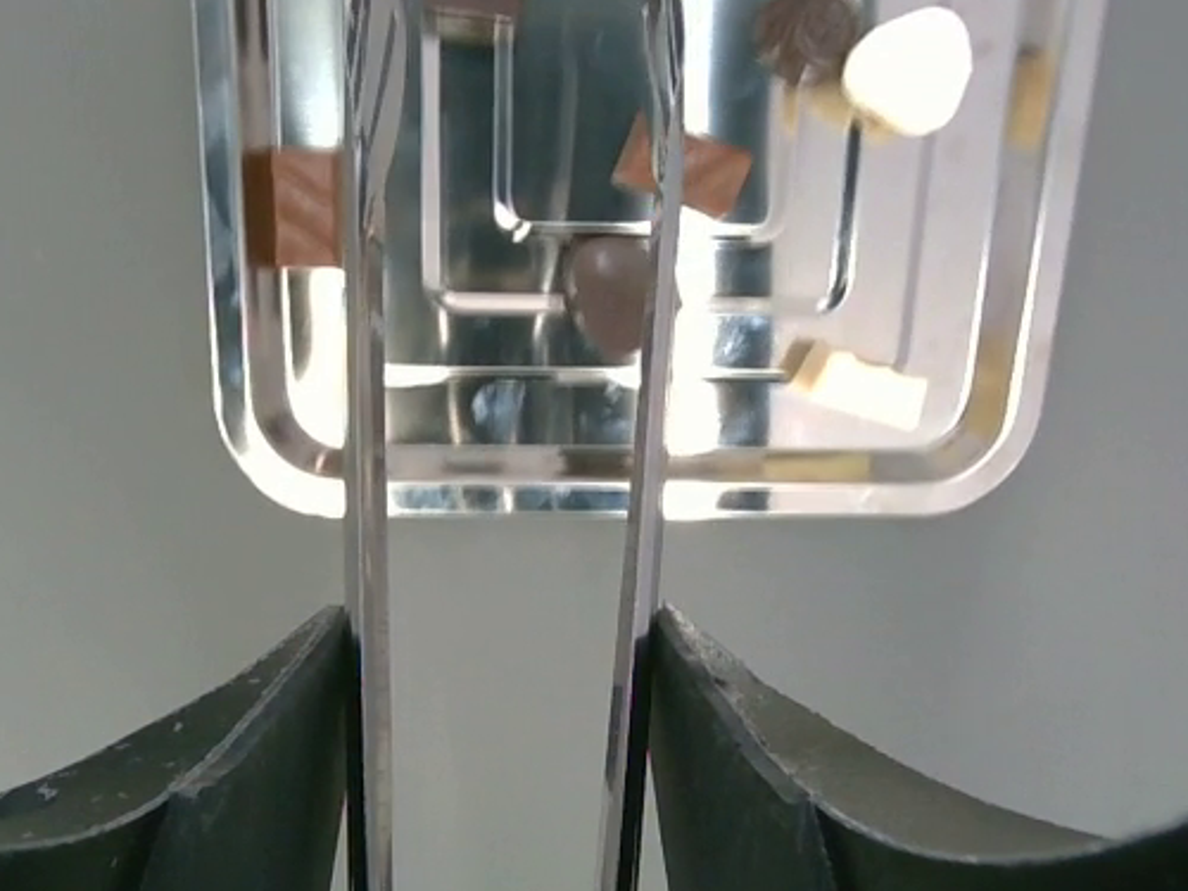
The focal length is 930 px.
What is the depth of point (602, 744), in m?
0.33
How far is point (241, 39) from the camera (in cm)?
26.3
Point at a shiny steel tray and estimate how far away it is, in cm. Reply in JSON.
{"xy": [911, 255], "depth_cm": 29.0}
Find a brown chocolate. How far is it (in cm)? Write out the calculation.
Location: (293, 231)
Opposite edges: (292, 148), (292, 267)
Size in the image = 267 - 148 = 119 px
True size: about 3.3 cm
Distance = focal length * true size / size in the image = 930 * 3.3 / 119 = 25.8 cm
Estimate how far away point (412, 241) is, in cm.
28.3
